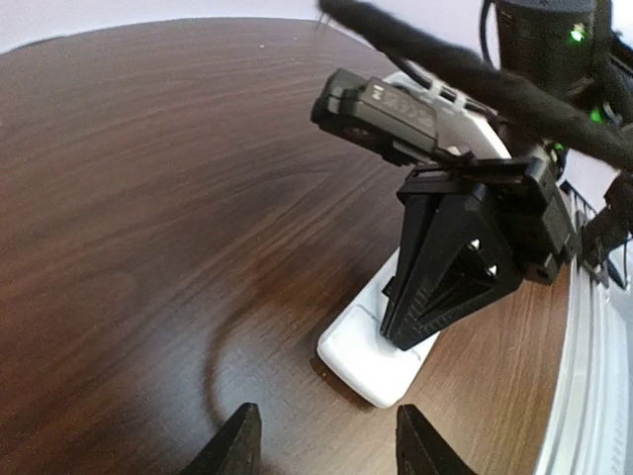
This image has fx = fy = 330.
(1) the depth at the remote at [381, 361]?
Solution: 16.2 cm
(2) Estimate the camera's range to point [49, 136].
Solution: 19.5 cm
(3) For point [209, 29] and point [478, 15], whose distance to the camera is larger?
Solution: Point [478, 15]
